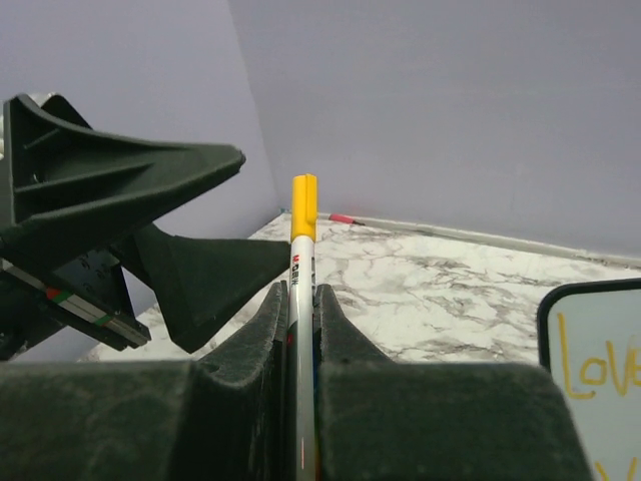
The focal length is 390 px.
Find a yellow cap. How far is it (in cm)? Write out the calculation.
Location: (303, 185)
Edges: (291, 207), (316, 208)
Apparent size = √((316 − 291)² + (208 − 207)²) = 25 px
True size ≈ 1.1 cm
Distance = focal length × true size / apparent size = 390 × 1.1 / 25 = 17.2 cm
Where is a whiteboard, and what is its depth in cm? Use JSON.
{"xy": [588, 321], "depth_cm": 22.8}
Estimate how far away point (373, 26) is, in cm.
61.7
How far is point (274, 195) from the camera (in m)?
0.932
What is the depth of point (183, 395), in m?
0.039
